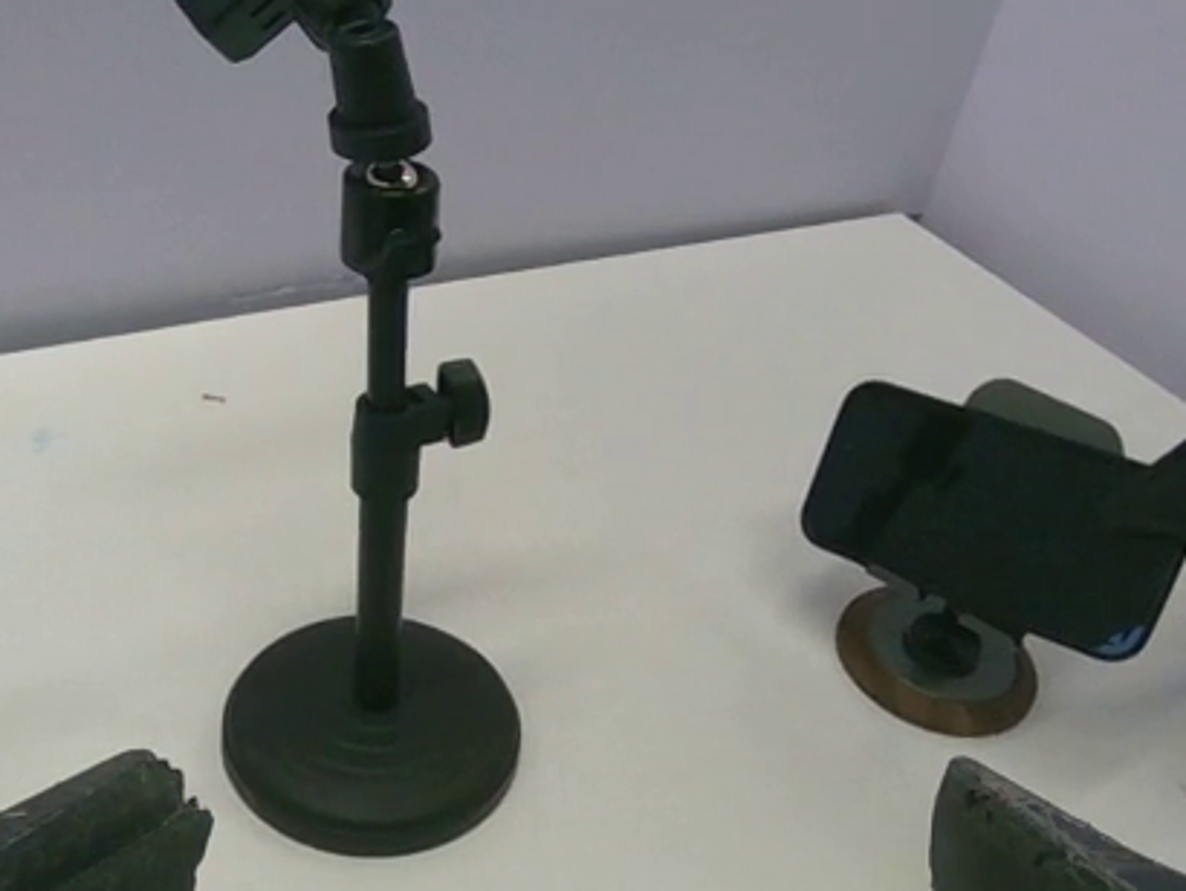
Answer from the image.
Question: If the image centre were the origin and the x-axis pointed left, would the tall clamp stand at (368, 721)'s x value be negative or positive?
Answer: positive

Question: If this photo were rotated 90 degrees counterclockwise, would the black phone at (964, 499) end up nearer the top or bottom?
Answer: top

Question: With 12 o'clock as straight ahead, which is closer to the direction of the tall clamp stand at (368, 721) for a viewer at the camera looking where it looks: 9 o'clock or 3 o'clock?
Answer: 9 o'clock

